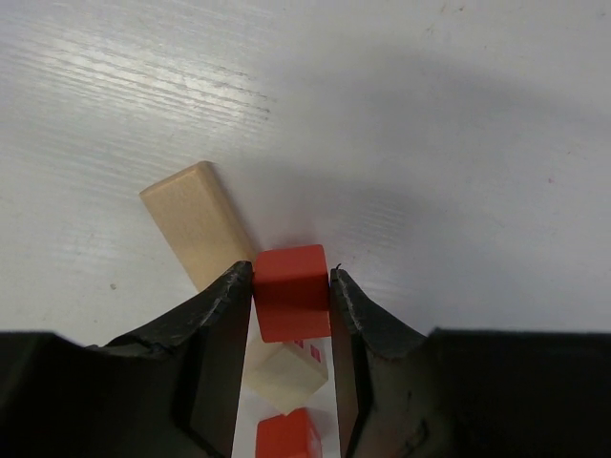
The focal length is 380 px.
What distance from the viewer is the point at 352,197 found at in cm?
17.6

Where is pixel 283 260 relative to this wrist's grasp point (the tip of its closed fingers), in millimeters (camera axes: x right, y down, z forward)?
(-3, -5, 6)

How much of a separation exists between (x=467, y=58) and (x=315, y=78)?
0.216 ft

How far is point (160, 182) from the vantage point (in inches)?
6.14

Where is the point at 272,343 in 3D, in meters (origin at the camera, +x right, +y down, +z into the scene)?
(-0.015, 0.051, 0.170)

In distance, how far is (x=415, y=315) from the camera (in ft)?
0.648

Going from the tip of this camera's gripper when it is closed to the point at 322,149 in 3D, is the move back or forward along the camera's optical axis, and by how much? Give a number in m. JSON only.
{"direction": "forward", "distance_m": 0.019}

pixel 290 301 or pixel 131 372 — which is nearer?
pixel 131 372

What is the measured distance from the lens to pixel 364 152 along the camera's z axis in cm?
16.9

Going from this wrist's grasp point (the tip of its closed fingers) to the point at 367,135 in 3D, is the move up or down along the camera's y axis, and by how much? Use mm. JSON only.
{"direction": "up", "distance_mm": 60}

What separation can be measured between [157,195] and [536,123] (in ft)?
0.561

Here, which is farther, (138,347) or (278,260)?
(278,260)

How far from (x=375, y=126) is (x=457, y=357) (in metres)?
0.146

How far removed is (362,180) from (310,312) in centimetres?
6.5

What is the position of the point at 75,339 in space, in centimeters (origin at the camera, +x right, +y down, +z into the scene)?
(-11.8, 5.5, 19.1)

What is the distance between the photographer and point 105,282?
18.3 centimetres

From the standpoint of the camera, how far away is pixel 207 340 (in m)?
0.083

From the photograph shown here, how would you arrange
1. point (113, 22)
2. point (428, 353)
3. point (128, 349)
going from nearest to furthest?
1. point (428, 353)
2. point (128, 349)
3. point (113, 22)

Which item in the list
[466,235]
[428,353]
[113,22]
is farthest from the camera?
[466,235]

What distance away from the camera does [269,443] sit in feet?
0.649

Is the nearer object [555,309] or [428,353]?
[428,353]

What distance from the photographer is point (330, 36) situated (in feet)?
0.505

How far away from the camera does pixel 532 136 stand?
0.171 metres

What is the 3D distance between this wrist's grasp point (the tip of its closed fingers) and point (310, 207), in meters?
0.040

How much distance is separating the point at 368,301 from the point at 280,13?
12.0 cm

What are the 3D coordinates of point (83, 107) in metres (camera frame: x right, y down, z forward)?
(-0.094, -0.053, 0.157)

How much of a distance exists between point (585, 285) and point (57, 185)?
0.875ft
